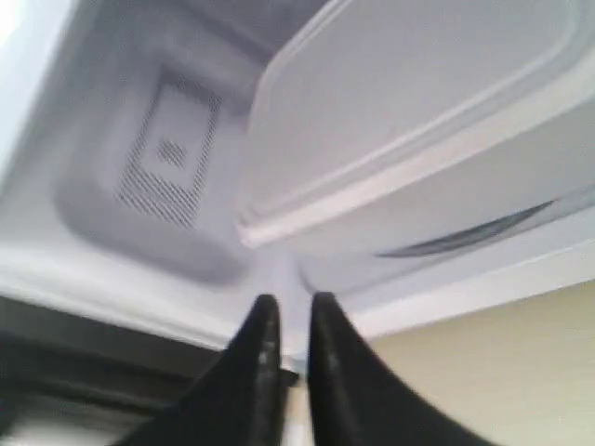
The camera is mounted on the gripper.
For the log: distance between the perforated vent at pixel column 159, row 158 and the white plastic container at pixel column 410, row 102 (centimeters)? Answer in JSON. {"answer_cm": 21.3}
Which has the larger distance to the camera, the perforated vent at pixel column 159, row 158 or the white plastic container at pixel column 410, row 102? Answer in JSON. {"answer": "perforated vent"}
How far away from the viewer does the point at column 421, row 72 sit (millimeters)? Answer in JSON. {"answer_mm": 173}
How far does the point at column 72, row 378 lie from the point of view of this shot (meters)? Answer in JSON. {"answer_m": 0.227}
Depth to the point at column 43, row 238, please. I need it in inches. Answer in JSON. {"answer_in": 9.1}
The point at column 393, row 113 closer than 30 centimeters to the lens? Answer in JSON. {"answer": true}
